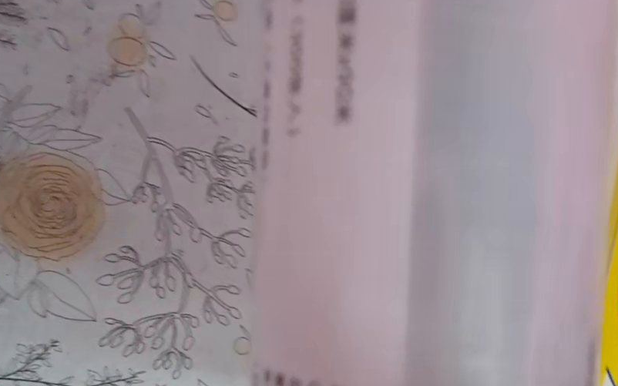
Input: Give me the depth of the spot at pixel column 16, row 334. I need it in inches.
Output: 8.6 in
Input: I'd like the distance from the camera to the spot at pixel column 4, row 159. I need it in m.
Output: 0.228 m
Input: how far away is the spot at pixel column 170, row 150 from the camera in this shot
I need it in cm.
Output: 23.1 cm
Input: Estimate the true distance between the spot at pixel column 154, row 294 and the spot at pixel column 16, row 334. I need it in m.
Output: 0.049 m
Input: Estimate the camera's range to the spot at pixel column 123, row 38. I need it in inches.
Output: 9.3 in
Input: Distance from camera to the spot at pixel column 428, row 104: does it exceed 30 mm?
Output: Yes
